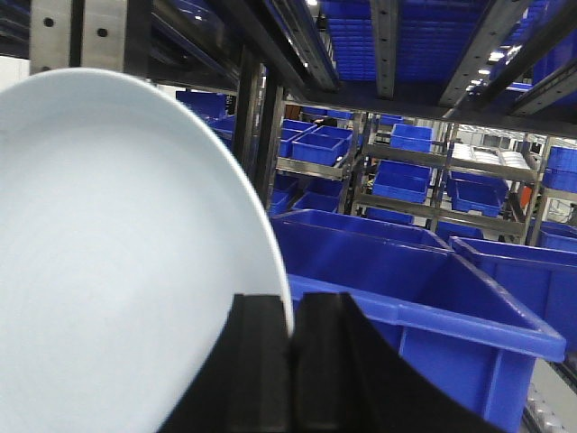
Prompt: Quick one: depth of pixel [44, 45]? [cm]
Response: about 40.7 centimeters

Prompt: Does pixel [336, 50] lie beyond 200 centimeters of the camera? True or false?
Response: false

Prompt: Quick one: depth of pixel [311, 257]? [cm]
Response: about 84.1 centimeters

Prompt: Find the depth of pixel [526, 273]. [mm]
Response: about 891 millimeters

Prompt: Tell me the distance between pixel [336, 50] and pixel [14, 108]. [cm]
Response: about 80.0 centimeters

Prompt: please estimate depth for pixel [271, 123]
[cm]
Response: about 95.0 centimeters

